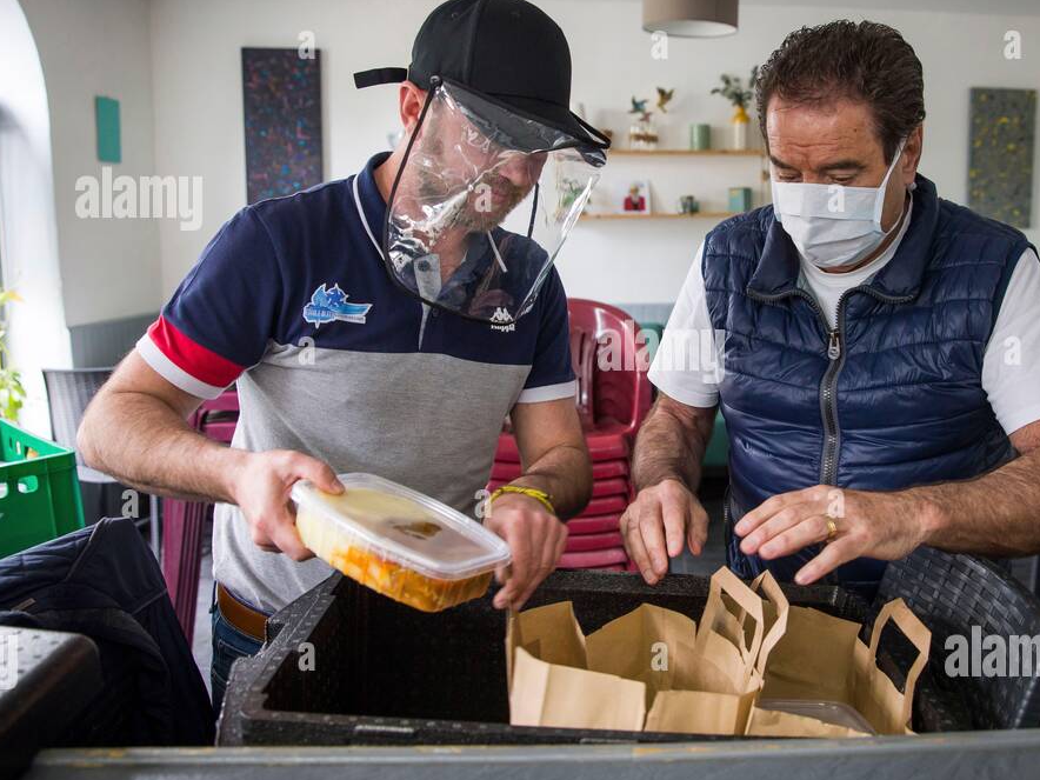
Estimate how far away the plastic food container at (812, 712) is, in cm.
97.4
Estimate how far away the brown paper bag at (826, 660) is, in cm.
103.8
